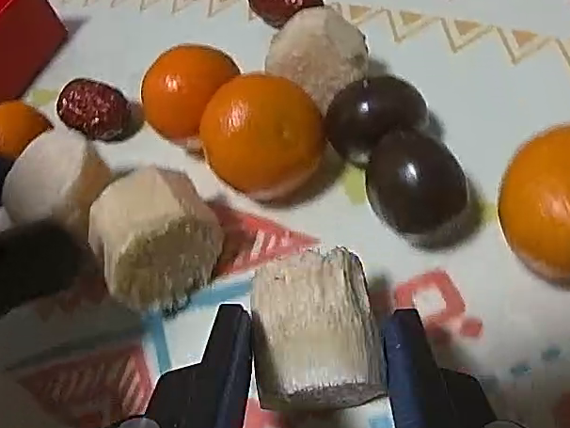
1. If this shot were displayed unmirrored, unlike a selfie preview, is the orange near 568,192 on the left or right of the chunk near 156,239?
Right.
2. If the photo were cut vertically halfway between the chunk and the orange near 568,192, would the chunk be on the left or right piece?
Left.
